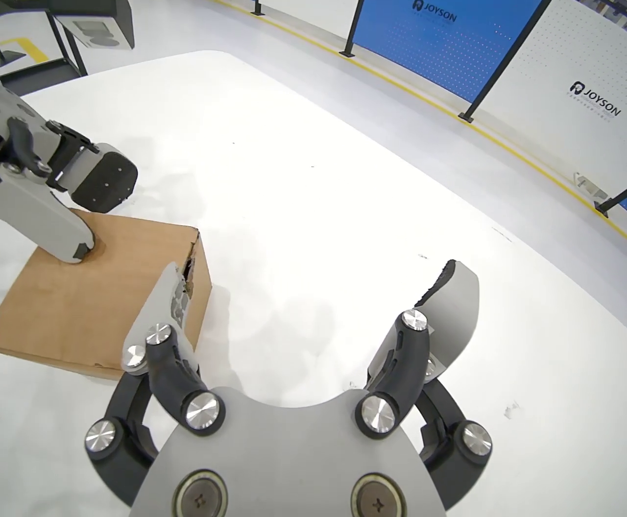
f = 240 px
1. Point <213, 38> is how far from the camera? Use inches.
85.2 inches, roughly.
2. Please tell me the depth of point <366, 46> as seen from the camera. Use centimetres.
That's 222.8 centimetres.
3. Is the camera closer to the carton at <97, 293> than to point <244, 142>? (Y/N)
Y
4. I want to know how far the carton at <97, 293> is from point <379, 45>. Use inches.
Best guess: 119.1 inches.
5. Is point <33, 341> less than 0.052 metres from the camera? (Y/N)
N
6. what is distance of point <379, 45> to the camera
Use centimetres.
Roughly 213.9 centimetres from the viewpoint.
